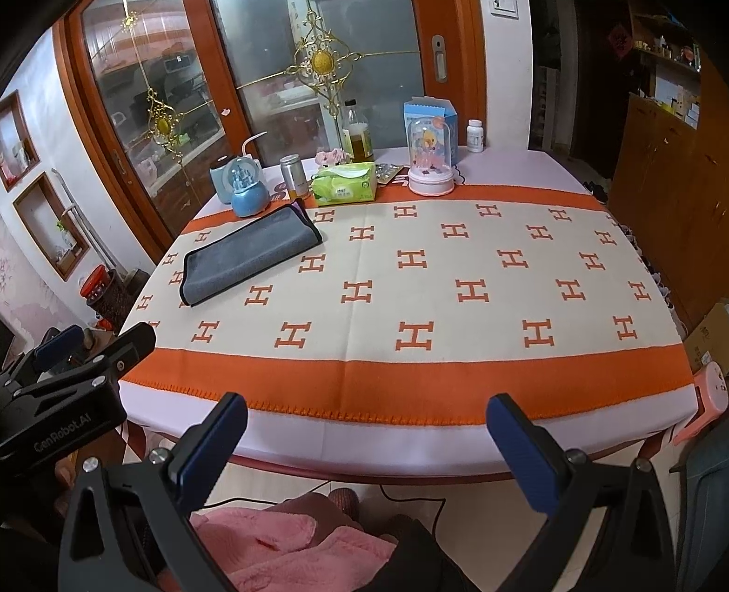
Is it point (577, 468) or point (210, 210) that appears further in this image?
point (210, 210)

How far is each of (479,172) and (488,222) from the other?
244 millimetres

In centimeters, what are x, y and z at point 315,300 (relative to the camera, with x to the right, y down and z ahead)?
(-7.7, 0.7, 43.9)

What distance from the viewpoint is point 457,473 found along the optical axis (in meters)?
0.256

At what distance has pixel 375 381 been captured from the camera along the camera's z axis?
0.335 meters

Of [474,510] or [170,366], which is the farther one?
[474,510]

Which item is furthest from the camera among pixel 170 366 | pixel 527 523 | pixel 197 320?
pixel 527 523

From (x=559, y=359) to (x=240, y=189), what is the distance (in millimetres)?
736

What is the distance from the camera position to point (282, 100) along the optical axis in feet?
2.508

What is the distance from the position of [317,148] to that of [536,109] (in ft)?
9.358

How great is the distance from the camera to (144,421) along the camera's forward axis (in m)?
0.337

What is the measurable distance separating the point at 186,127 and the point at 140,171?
40.4cm

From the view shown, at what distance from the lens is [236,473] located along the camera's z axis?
3.042 feet

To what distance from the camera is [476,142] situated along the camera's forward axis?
28.73 inches

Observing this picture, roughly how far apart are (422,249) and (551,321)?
9.62 inches

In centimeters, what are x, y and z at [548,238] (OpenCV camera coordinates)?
(35.1, -11.4, 45.6)

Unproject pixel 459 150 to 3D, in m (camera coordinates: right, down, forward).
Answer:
(0.291, -0.452, 0.764)

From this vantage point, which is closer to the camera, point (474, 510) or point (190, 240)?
point (190, 240)

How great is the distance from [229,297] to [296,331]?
17.1 cm

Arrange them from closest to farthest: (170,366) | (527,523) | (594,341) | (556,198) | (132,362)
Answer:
(132,362) < (594,341) < (170,366) < (556,198) < (527,523)

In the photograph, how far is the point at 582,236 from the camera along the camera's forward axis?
0.449m

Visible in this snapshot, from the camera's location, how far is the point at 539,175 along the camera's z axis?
63.0 cm

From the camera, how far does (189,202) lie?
1119mm
